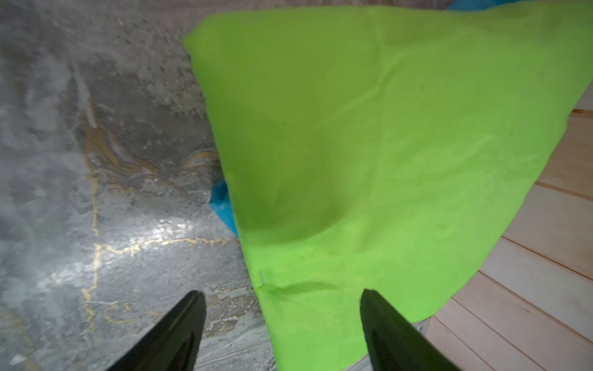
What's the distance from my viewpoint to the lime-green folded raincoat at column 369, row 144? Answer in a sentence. The estimated depth of the lime-green folded raincoat at column 369, row 144 from the camera is 87 mm.
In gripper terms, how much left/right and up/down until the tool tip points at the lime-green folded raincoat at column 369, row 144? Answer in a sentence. To aim the arm at the lime-green folded raincoat at column 369, row 144, jog it 34 mm right and 63 mm up.
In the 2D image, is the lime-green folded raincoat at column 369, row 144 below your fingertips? No.
